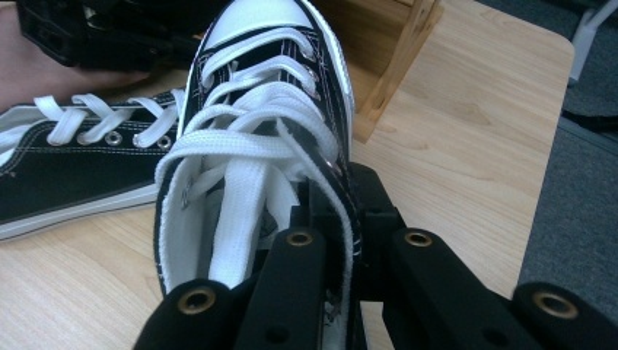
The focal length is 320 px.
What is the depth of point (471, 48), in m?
0.369
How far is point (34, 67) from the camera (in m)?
0.225
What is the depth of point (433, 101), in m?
0.328
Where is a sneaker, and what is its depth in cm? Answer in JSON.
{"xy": [82, 153], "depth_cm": 21.1}
